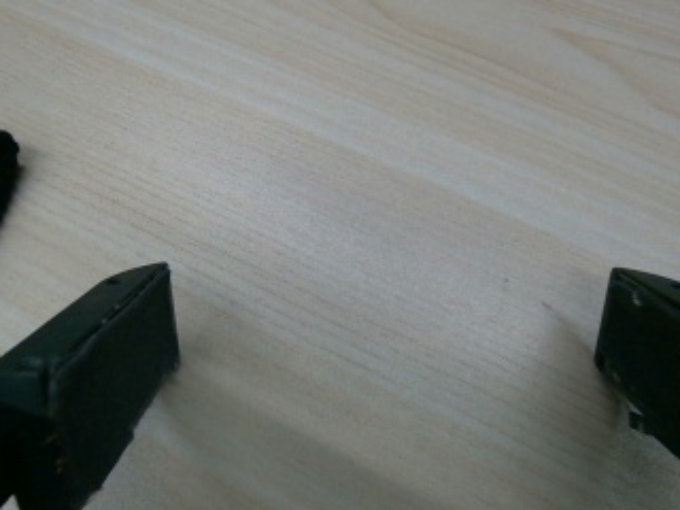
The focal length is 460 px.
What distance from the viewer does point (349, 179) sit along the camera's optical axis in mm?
119

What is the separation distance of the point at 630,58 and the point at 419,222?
0.088 metres

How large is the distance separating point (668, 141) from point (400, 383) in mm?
100

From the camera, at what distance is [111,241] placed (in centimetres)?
11.2

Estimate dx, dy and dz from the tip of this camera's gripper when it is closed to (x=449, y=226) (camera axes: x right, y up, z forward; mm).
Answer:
(17, 13, 1)

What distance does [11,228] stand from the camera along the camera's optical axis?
0.375 ft

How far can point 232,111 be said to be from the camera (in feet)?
0.424

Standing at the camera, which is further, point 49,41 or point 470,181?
point 49,41

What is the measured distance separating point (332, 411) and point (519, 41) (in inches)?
4.79

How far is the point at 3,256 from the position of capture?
0.111 m

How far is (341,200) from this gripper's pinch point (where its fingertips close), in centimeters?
2.3

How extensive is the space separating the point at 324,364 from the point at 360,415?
0.043 ft

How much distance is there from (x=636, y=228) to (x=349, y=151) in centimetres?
7.5

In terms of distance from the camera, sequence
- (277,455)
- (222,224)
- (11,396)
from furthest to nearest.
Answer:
(222,224) > (277,455) > (11,396)

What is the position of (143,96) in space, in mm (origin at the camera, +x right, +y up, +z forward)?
(-56, 45, 132)

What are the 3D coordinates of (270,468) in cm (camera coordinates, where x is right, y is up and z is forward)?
(-1.4, -4.2, 9.1)

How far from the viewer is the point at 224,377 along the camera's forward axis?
0.099 meters

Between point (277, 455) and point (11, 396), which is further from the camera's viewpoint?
point (277, 455)

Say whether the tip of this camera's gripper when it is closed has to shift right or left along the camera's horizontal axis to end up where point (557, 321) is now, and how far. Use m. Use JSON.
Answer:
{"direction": "right", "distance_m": 0.039}

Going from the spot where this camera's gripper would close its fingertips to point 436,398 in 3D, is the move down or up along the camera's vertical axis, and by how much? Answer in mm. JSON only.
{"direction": "down", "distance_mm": 24}

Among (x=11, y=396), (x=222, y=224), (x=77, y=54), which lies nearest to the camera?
(x=11, y=396)

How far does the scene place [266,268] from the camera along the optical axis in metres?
0.109

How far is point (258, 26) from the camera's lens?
0.144m

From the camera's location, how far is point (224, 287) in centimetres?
10.7

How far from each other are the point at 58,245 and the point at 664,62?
0.578ft

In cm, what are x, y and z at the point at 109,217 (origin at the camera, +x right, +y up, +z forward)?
(-5.7, 0.9, 11.5)
